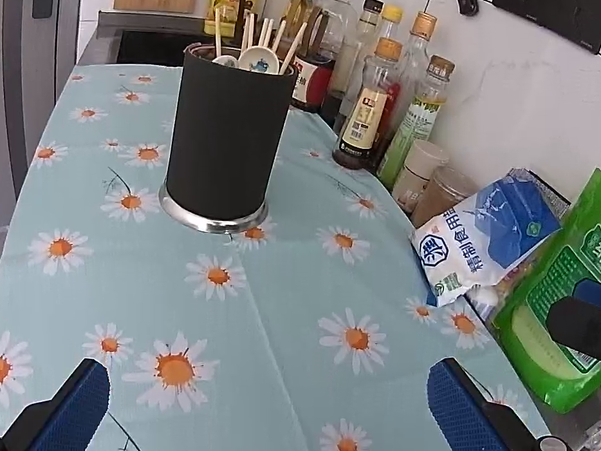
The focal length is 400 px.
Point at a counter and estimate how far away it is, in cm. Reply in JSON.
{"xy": [270, 338], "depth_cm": 31.4}
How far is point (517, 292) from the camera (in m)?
0.369
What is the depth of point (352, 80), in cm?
61.8
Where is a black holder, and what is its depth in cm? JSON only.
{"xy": [228, 142], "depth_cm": 34.2}
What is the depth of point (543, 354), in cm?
32.0
